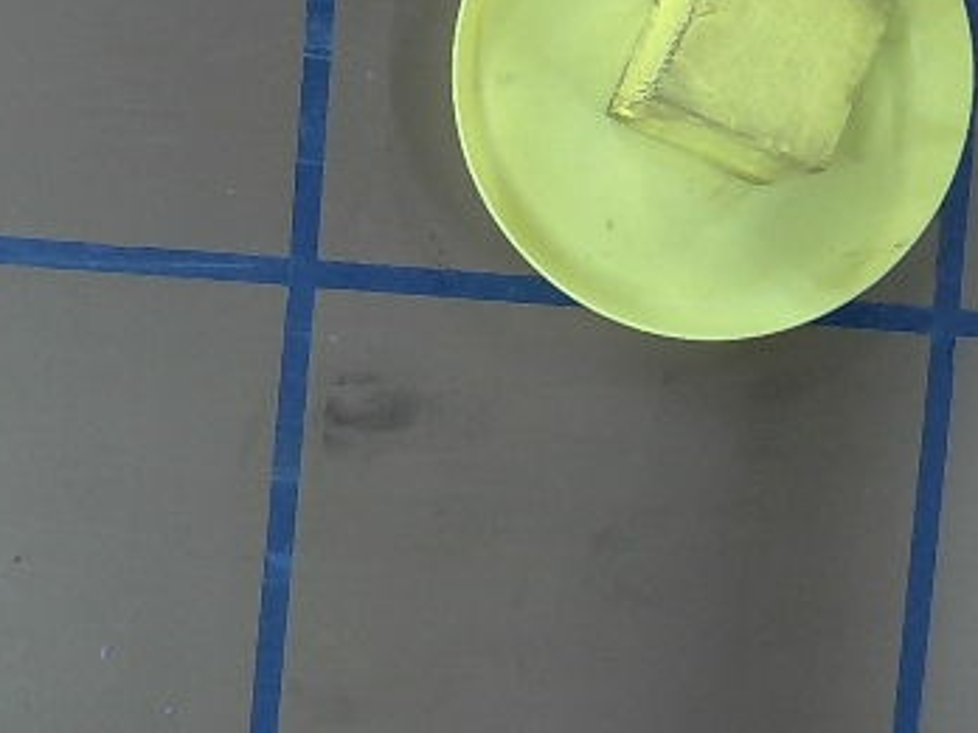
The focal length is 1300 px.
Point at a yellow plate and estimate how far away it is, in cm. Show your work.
Pixel: (678, 251)
Endpoints: (453, 73), (970, 73)
Span in pixels = 970 - 453 = 517 px
Physical span ~ 18.2 cm
Distance from the camera = focal length * physical span / span in pixels = 1300 * 18.2 / 517 = 45.8 cm
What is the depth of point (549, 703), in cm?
47.5
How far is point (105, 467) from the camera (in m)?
0.461
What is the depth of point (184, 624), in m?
0.465
